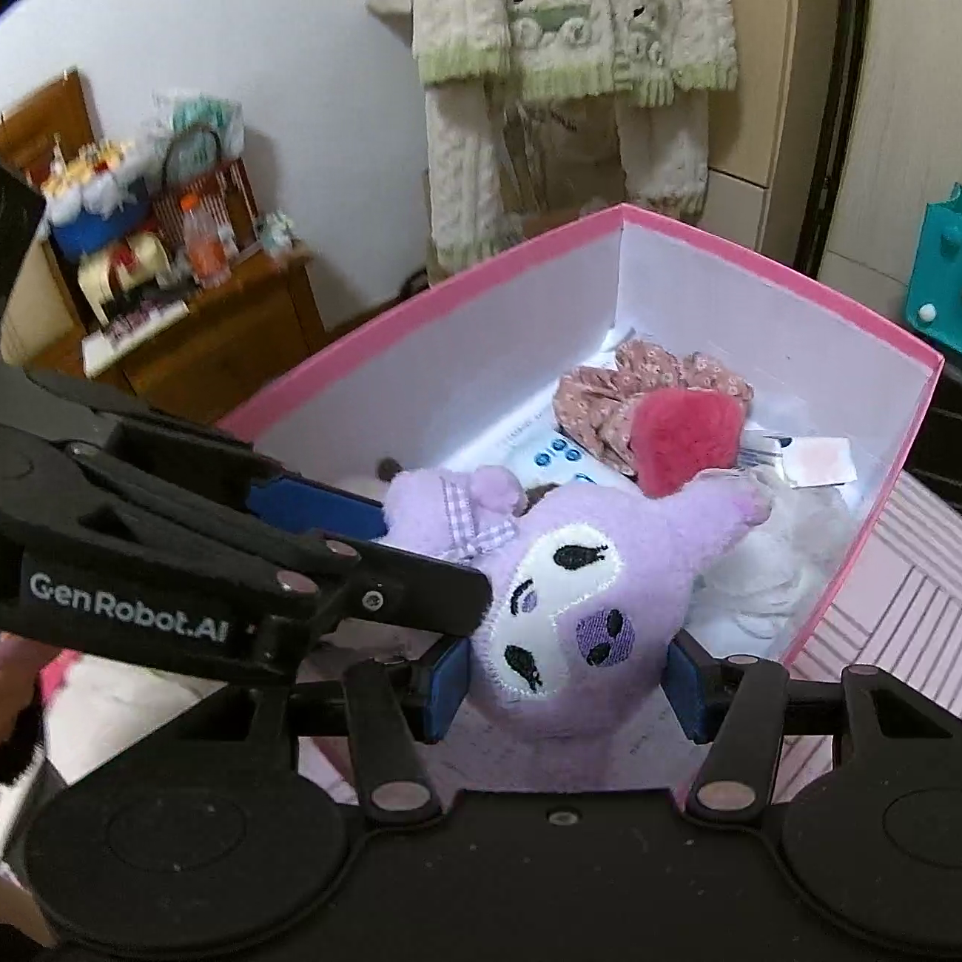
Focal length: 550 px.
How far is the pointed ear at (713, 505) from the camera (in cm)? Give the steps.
Real span ~ 2.2 cm
Edges: (697, 478), (736, 543)
Apparent span = sqrt((736 - 697)**2 + (543 - 478)**2) = 76 px
Distance = focal length * real span / apparent span = 550 * 2.2 / 76 = 15.9 cm
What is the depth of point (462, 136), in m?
0.665
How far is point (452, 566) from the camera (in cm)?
12.6
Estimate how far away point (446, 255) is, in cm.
82.2
